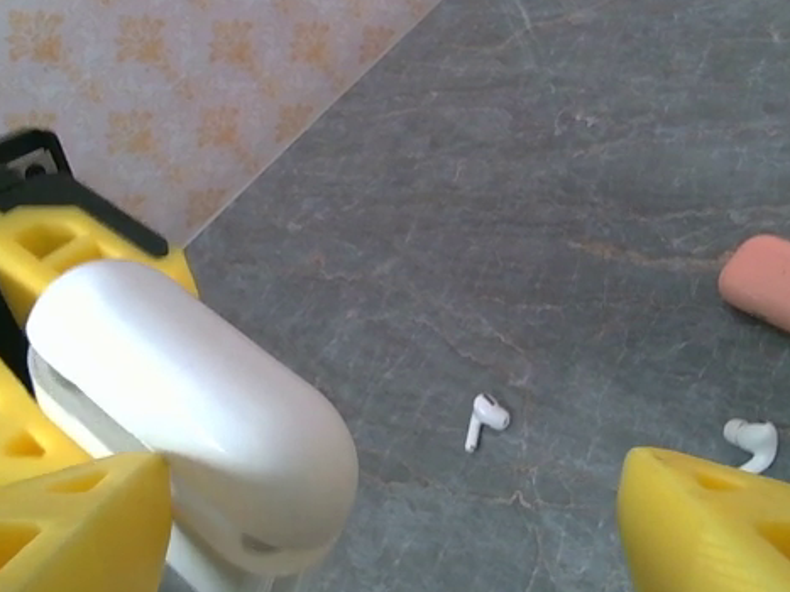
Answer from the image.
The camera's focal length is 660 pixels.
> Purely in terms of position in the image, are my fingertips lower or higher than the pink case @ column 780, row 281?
Lower
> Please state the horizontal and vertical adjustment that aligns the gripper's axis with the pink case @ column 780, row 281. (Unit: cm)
19.5 to the right, then 9.7 down
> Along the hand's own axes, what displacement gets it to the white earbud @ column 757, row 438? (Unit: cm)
16.6 to the right, then 14.5 down, then 15.9 forward
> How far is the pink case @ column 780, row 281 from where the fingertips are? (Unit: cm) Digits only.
30.9
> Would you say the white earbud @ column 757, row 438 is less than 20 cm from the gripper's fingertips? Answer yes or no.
No
